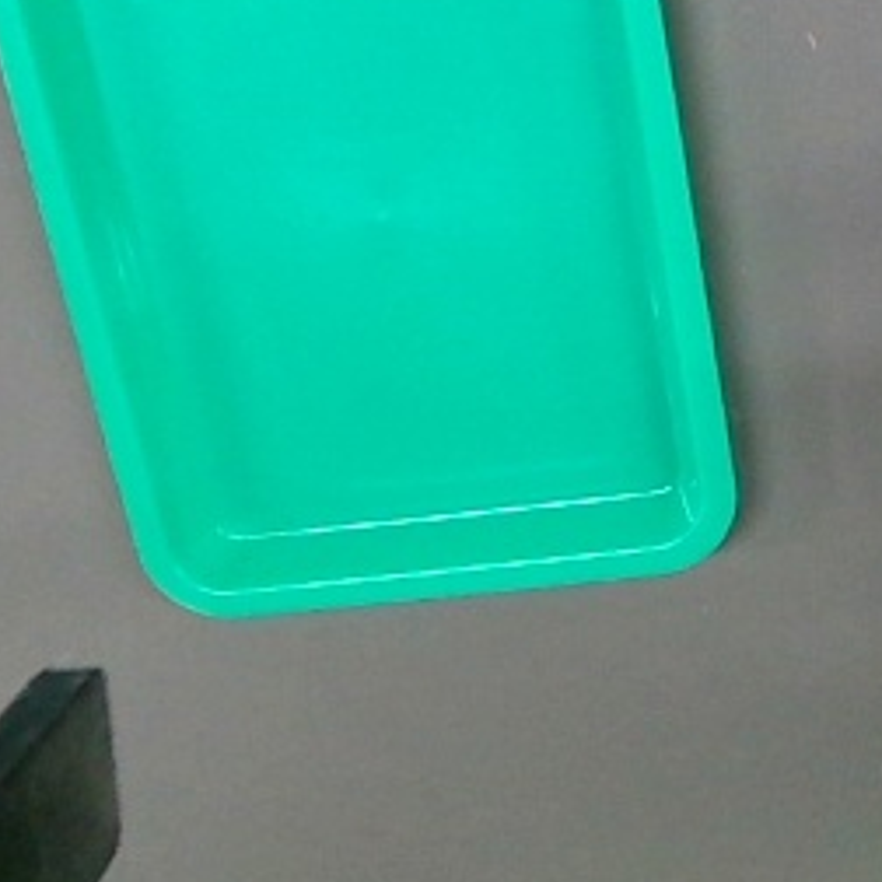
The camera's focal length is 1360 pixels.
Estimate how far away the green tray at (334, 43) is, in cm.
56.2
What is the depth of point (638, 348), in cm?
57.4
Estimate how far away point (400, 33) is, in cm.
54.8
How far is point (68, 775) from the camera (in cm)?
13.9
